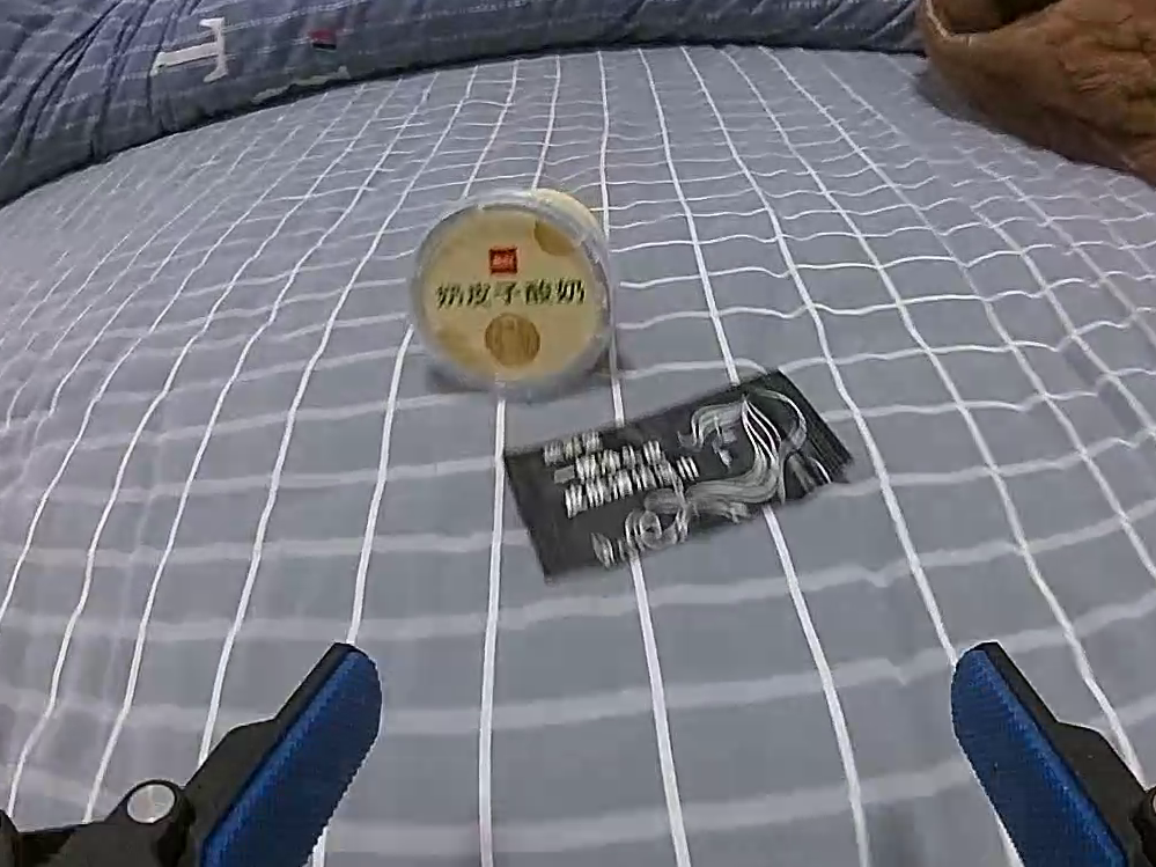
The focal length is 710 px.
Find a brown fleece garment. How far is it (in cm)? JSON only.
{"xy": [1131, 52], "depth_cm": 42.4}
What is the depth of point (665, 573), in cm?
22.8
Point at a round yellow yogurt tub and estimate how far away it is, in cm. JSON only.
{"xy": [517, 313], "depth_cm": 27.2}
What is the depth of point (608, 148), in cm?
52.1
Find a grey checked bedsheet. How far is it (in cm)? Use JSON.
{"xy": [1061, 423], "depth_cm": 27.8}
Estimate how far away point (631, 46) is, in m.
0.770
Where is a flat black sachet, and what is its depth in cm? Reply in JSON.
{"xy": [676, 486], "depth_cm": 25.5}
